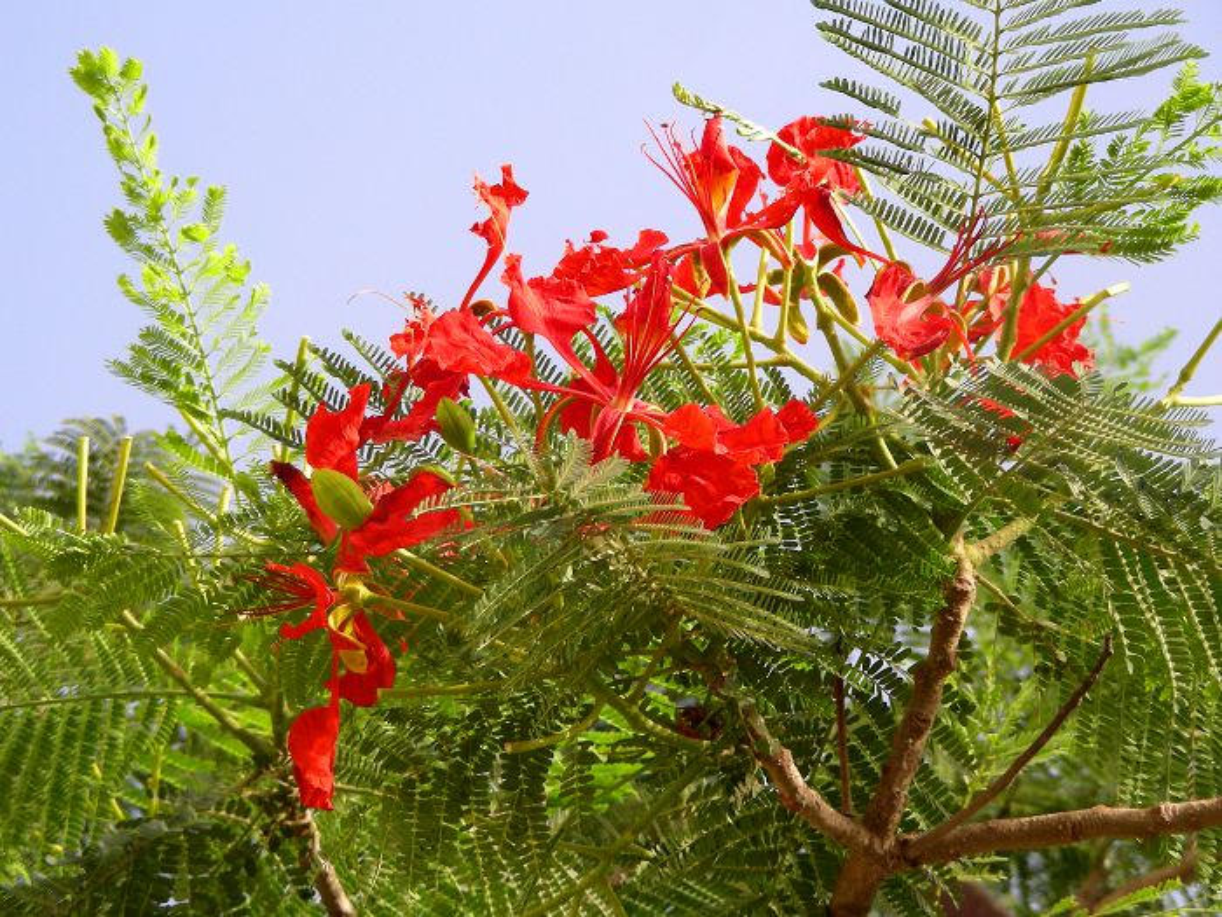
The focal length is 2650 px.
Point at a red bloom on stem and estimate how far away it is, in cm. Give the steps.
Position in the image: (346, 671)
Edge pixels: (320, 573), (330, 806)
Apparent span = √((330 − 320)² + (806 − 573)²) = 233 px
True span ≈ 8.9 cm
Distance = focal length × true span ÷ apparent span = 2650 × 8.9 ÷ 233 = 101.2 cm
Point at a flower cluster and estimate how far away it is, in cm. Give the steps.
Position in the image: (618, 369)
Edge pixels: (262, 579), (981, 215)
Apparent span = √((981 − 262)² + (579 − 215)²) = 806 px
True span ≈ 31.6 cm
Distance = focal length × true span ÷ apparent span = 2650 × 31.6 ÷ 806 = 103.9 cm
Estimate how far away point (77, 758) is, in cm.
127.5
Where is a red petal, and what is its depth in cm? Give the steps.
Position in the image: (494, 220)
Edge pixels: (465, 306), (508, 165)
Apparent span = √((508 − 465)² + (306 − 165)²) = 147 px
True span ≈ 6.1 cm
Distance = focal length × true span ÷ apparent span = 2650 × 6.1 ÷ 147 = 110.0 cm
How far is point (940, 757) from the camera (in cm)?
112.0
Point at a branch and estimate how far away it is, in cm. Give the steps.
Position in the image: (906, 751)
Edge pixels: (851, 916), (969, 559)
Apparent span = √((969 − 851)² + (916 − 559)²) = 376 px
True span ≈ 14.8 cm
Distance = focal length × true span ÷ apparent span = 2650 × 14.8 ÷ 376 = 104.3 cm
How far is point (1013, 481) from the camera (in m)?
0.993
